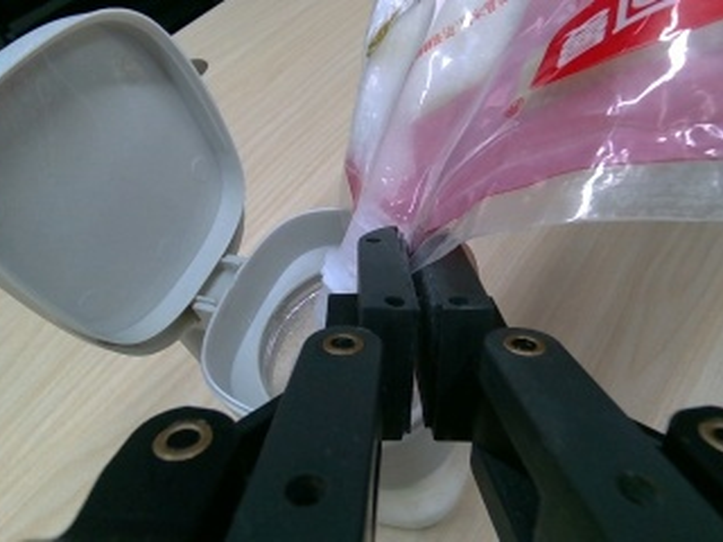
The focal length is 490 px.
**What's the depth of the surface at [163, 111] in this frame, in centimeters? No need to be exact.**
14 centimeters

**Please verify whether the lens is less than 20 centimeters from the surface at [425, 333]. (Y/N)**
Y

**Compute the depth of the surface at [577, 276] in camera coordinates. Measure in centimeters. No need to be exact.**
25 centimeters

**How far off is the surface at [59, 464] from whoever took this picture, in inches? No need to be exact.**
10 inches

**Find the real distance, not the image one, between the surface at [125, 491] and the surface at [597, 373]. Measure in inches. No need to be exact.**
8 inches

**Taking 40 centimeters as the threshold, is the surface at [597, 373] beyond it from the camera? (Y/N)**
N

